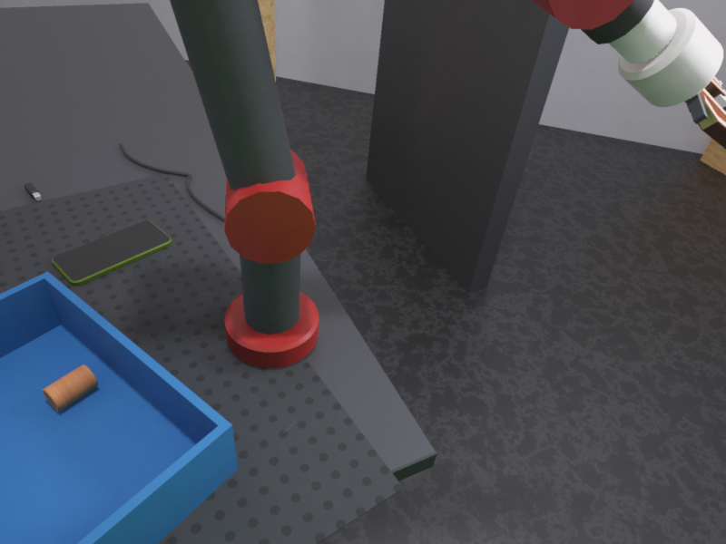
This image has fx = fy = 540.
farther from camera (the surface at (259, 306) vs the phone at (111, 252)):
the phone at (111, 252)
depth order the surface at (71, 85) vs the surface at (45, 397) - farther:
the surface at (71, 85)
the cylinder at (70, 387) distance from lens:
546 mm
